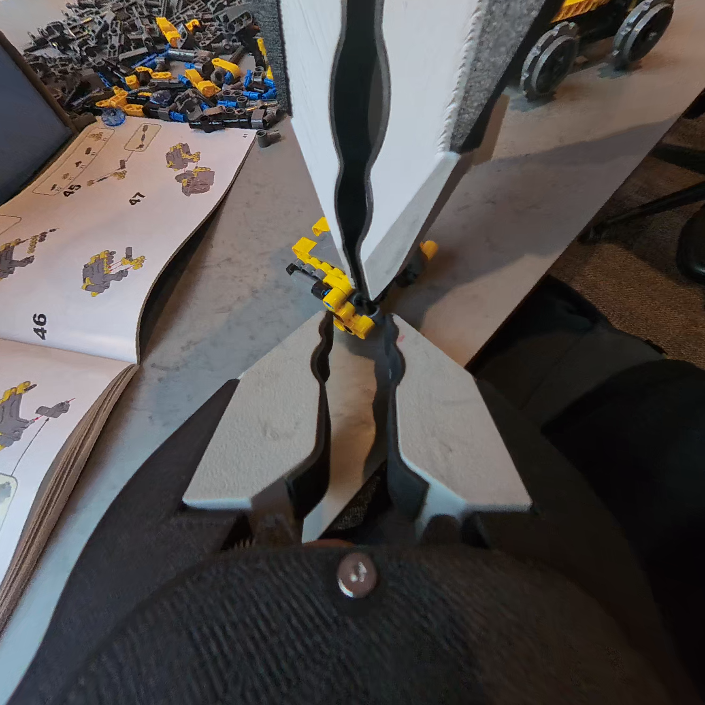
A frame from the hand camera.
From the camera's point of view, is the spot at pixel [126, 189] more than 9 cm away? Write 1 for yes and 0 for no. 1
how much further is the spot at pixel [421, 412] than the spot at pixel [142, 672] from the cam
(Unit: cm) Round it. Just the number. 4
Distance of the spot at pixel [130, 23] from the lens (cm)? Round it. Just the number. 28
